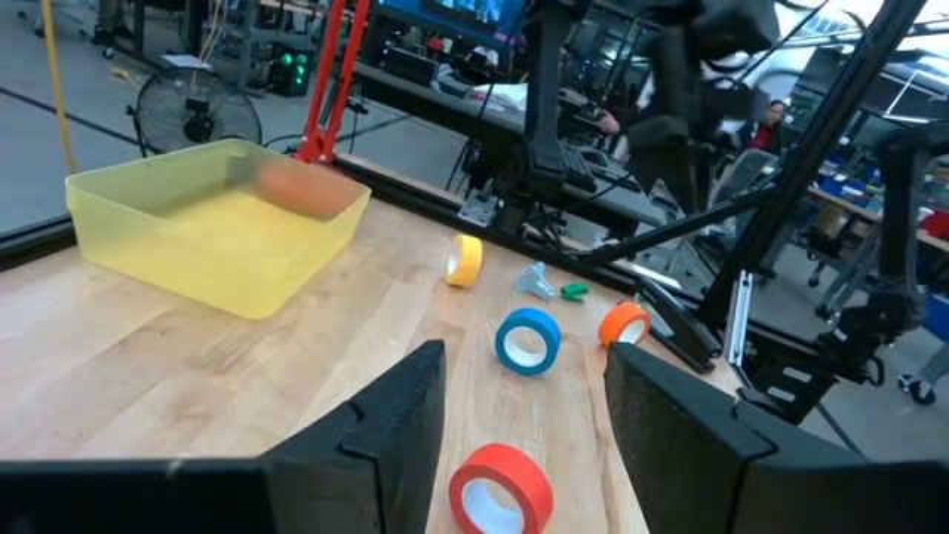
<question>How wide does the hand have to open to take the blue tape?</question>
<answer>6.3cm</answer>
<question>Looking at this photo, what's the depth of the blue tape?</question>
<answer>47.4cm</answer>
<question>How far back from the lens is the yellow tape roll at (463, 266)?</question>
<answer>58.0cm</answer>
